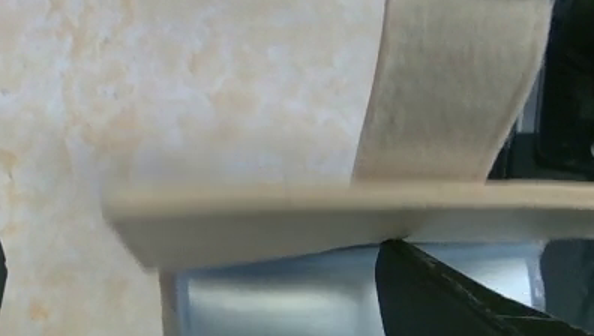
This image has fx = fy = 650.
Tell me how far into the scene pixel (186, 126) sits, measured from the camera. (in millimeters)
430
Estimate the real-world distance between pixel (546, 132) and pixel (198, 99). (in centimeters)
21.8
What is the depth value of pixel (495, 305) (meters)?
0.108
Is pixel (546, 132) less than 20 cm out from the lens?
No
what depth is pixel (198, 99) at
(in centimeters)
44.0
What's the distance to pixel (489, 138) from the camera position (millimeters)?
98
